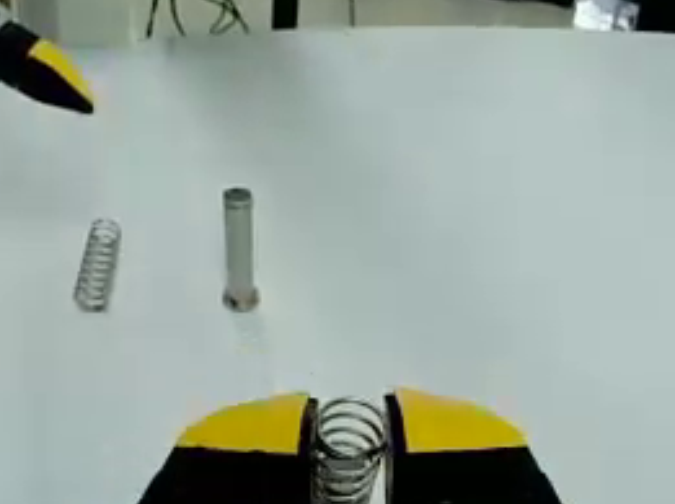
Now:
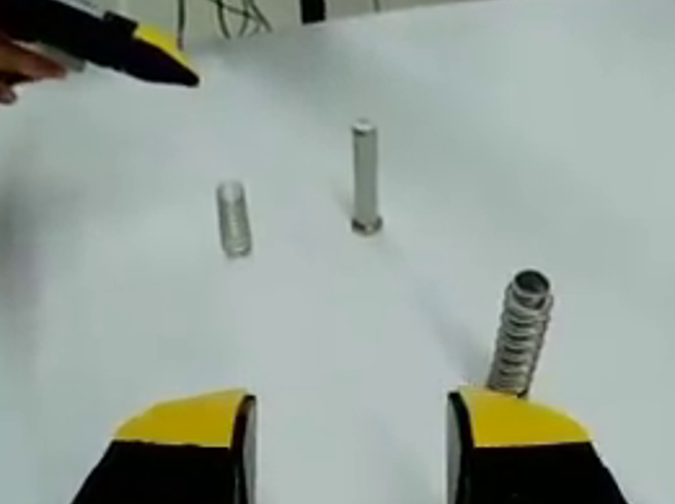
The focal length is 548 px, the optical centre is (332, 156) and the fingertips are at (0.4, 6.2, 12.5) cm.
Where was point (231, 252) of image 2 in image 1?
[84, 305]
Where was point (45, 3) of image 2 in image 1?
out of view
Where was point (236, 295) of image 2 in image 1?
[85, 354]
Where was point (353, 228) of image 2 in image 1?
[224, 301]
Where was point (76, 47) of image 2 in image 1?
out of view
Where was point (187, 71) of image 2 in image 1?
[81, 97]
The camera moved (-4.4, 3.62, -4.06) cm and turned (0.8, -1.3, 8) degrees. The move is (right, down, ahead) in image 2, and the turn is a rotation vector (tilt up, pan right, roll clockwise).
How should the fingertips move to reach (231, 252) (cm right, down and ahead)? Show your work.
Match in image 1: (84, 305)
Lens distortion: too large to triangulate
Depth by eye: about 26.5 cm
Right of the camera = (x - centre x) * depth / focal length = (231 - 332) * 26.5 / 548 = -4.9 cm
Down from the camera = (y - centre y) * depth / focal length = (252 - 156) * 26.5 / 548 = 4.6 cm
From the fingertips = (right, down, depth) - fingertips = (-4.9, 4.6, 26.5) - (0.4, 6.2, 12.5) = (-5.3, -1.6, 14.0) cm
Is that point where the fingertips would close? no
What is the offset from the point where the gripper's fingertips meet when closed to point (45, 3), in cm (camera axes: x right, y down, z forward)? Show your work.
Match in image 1: out of view, so can't triangulate
Depth by eye: about 27.3 cm
Right of the camera: about -16.4 cm
Down from the camera: about -8.7 cm
From the fingertips = (right, down, depth) - fingertips = (-16.4, -8.7, 27.3) - (0.4, 6.2, 12.5) = (-16.8, -14.9, 14.8) cm
Is that point where the fingertips would close? no
